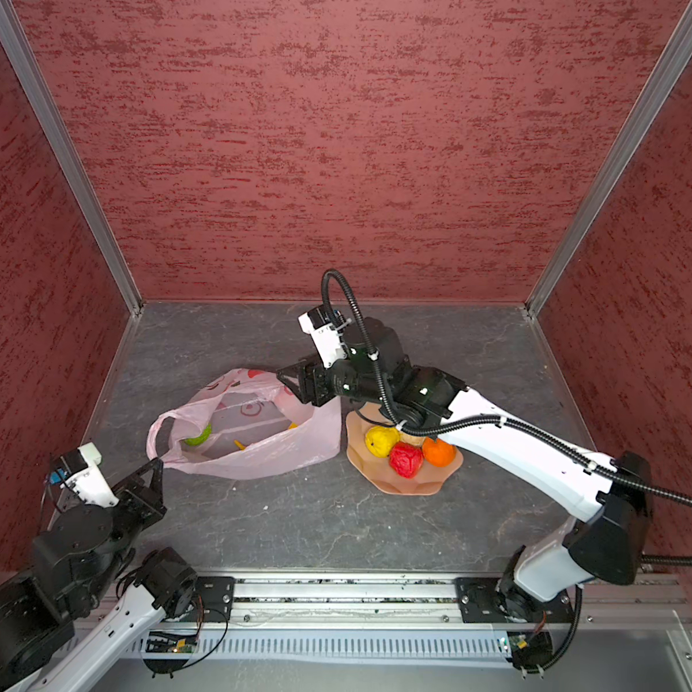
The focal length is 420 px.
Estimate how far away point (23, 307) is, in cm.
80.4
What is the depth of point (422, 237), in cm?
109.0
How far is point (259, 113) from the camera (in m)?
0.85
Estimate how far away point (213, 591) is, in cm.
75.5
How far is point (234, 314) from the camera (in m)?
1.22
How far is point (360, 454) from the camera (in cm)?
90.8
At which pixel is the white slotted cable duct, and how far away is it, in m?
(316, 648), 0.715 m
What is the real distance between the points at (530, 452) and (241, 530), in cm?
59.3
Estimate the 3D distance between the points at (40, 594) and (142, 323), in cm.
84.2
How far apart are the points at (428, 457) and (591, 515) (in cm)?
43.6
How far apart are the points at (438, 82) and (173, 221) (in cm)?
67.6
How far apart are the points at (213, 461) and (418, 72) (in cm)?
80.9
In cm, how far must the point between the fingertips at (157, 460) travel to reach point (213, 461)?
10.3
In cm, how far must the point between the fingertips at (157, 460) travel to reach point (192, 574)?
19.9
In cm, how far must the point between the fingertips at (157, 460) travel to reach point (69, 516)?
20.0
